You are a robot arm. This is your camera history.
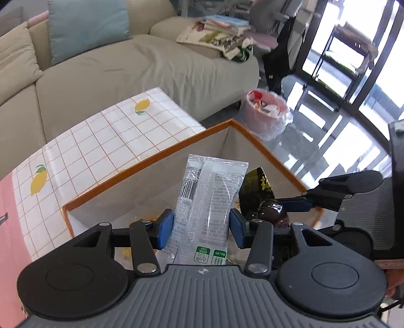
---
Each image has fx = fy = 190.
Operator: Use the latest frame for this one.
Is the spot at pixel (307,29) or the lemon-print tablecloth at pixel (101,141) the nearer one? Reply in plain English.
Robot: the lemon-print tablecloth at pixel (101,141)
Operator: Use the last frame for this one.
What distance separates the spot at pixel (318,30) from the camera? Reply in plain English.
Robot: Roughly 124.6cm from the viewpoint.
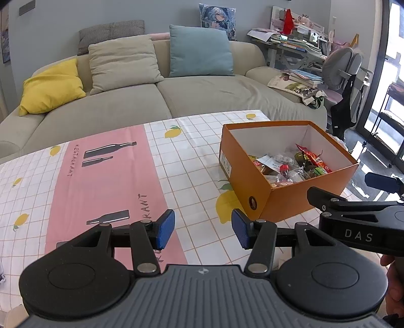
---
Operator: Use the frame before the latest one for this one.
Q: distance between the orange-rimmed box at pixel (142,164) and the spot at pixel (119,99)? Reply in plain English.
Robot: The distance is about 36.7cm.
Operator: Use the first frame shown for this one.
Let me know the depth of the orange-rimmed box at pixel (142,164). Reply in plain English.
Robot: It's about 23.8cm away.
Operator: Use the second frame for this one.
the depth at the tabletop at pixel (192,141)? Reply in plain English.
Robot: Looks like 57.0cm.
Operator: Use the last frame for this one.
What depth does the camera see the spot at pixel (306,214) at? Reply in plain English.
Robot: I'd say 37.6cm.
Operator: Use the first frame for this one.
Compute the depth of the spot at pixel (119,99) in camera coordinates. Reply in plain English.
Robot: It's 49.3cm away.
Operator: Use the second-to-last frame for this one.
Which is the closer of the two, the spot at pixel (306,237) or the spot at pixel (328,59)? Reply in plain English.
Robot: Going with the spot at pixel (306,237).
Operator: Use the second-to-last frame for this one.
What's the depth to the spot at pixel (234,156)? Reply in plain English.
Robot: Somewhere near 35.2cm.
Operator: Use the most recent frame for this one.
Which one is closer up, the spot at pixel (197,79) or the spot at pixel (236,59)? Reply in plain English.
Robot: Should be the spot at pixel (197,79).
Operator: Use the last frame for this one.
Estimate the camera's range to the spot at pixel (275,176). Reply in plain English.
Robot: I'd say 35.0cm.
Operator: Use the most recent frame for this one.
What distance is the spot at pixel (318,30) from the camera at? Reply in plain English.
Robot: Estimated at 133.1cm.
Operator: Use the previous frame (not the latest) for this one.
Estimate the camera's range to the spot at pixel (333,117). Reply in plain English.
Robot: The spot at pixel (333,117) sits about 158.9cm away.
